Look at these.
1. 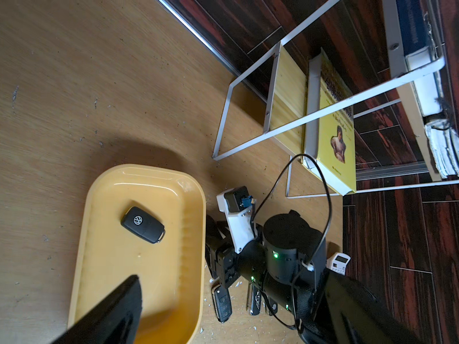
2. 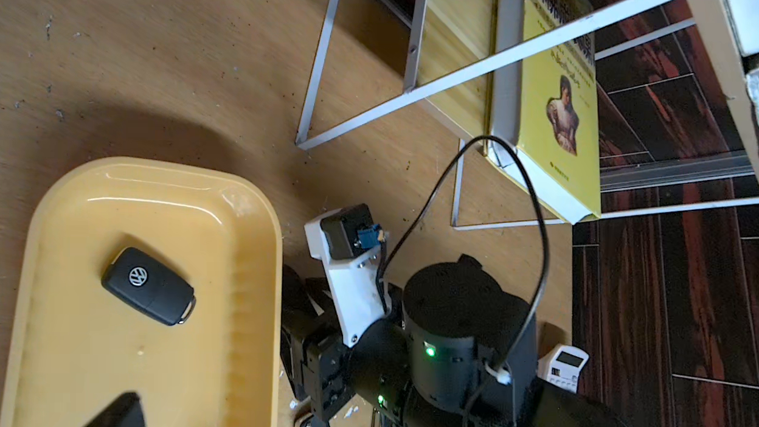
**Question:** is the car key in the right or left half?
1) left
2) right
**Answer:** 1)

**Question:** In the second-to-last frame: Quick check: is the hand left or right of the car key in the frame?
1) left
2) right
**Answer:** 2)

